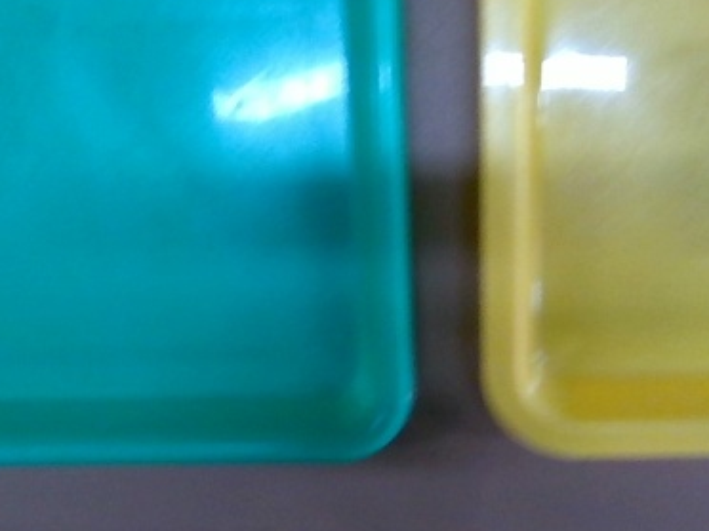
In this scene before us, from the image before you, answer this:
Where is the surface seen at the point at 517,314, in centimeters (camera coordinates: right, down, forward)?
(6.0, 1.9, 27.0)

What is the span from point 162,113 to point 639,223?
187 mm

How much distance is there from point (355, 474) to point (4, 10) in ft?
0.745

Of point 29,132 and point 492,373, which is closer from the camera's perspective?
point 492,373

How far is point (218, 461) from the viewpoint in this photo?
0.291 metres

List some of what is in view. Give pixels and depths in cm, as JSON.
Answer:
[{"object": "green tray", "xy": [79, 164], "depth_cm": 29.5}]

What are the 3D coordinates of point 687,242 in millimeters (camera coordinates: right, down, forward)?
(129, -9, 283)

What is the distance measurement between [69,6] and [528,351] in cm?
21.5

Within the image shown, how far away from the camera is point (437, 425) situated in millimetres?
302

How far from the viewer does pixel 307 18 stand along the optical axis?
0.914 feet

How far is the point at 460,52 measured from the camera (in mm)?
277

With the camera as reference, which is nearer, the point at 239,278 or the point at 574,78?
the point at 574,78

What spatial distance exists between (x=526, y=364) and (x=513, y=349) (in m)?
0.010

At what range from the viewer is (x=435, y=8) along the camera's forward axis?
10.85 inches

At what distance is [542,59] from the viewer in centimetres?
27.4

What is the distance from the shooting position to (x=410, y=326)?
27.7cm

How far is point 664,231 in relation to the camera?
0.283 m
